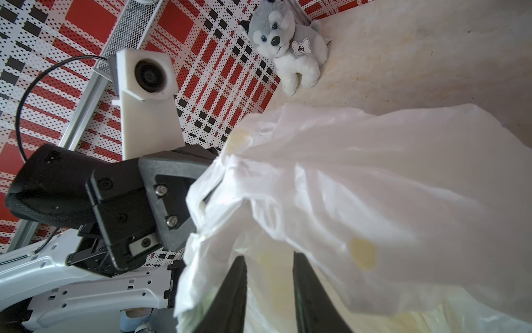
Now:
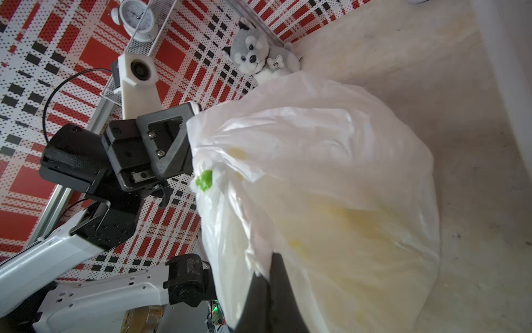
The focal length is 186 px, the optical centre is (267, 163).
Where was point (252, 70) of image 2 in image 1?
[273, 53]
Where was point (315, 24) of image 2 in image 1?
[351, 0]
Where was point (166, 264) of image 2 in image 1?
[169, 268]
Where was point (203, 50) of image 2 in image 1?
[214, 18]
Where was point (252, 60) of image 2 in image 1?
[274, 42]
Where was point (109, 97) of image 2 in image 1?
[102, 70]
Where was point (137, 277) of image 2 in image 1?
[137, 281]
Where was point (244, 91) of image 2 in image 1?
[258, 73]
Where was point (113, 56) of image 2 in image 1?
[107, 18]
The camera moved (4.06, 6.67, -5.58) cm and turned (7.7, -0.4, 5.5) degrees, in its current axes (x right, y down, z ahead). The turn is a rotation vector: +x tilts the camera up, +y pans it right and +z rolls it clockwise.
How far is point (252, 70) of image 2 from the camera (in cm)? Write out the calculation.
Same point in image 1: (273, 53)
Lens distortion: small, but non-square pixels can throw off triangulation
Depth ≈ 54.4 cm
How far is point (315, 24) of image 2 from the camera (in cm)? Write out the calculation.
Same point in image 1: (351, 0)
Lens distortion: small, but non-square pixels can throw off triangulation
Depth ≈ 65.1 cm
